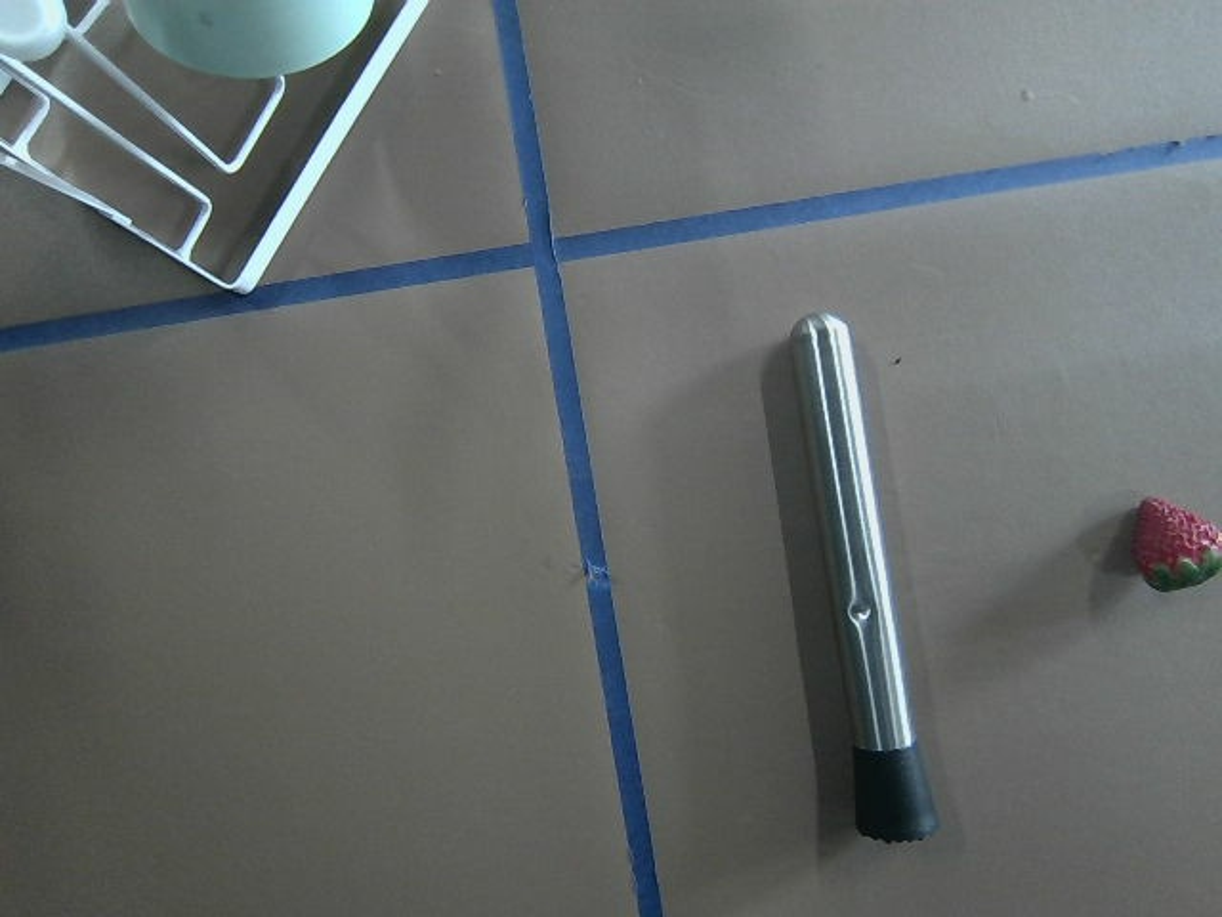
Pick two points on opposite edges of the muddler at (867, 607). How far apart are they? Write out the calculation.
True size ≈ 20.7 cm
Edge pixels: (827, 315), (899, 841)
Apparent size = √((899 − 827)² + (841 − 315)²) = 531 px
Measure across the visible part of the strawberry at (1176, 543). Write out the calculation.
True size ≈ 3.4 cm
Edge pixels: (1176, 505), (1176, 589)
Apparent size = 589 − 505 = 84 px
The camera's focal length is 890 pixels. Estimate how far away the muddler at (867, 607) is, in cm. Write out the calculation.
Depth = focal length × true size ÷ apparent size = 890 × 20.7 ÷ 531 = 34.7 cm
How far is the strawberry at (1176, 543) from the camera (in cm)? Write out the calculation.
Depth = focal length × true size ÷ apparent size = 890 × 3.4 ÷ 84 = 36.0 cm
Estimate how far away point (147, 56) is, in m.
0.36
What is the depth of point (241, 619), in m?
0.36
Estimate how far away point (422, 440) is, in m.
0.36
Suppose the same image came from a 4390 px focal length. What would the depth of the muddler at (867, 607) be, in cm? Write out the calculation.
Depth = focal length × true size ÷ apparent size = 4390 × 20.7 ÷ 531 = 171.1 cm
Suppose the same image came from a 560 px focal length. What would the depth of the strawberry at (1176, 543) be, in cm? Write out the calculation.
Depth = focal length × true size ÷ apparent size = 560 × 3.4 ÷ 84 = 22.7 cm
